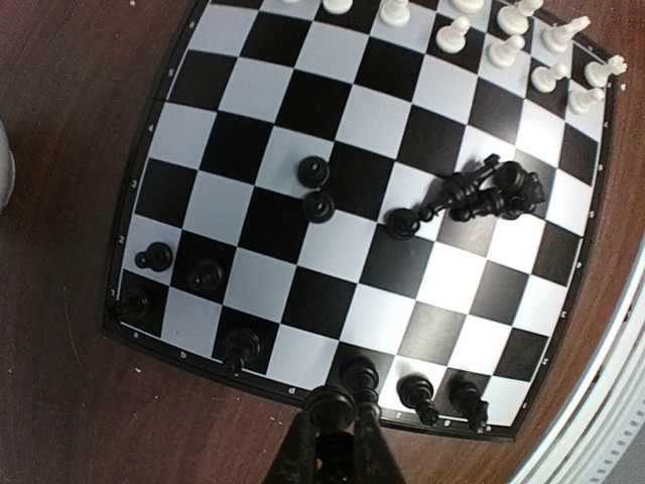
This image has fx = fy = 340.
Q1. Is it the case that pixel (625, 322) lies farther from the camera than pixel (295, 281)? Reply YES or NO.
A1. YES.

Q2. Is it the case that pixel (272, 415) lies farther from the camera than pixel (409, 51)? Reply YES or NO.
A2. YES.

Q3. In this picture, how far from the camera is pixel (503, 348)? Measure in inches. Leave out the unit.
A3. 6.9

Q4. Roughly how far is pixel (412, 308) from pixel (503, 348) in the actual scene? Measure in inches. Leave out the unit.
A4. 2.5

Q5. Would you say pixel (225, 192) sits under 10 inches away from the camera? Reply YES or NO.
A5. YES.

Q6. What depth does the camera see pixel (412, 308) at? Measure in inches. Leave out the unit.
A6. 6.7

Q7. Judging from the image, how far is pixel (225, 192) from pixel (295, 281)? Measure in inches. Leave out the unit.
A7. 2.3

